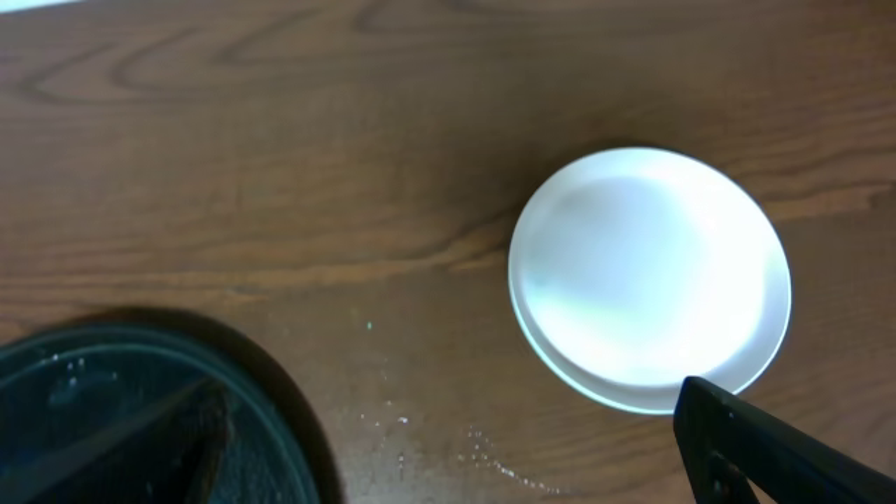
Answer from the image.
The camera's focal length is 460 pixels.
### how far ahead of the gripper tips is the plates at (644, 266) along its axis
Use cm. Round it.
approximately 23 cm

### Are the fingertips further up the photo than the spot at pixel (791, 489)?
yes

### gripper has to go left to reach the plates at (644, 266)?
no

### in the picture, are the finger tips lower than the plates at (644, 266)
yes

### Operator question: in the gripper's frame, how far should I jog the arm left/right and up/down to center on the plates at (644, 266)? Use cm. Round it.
15 cm right, 8 cm down

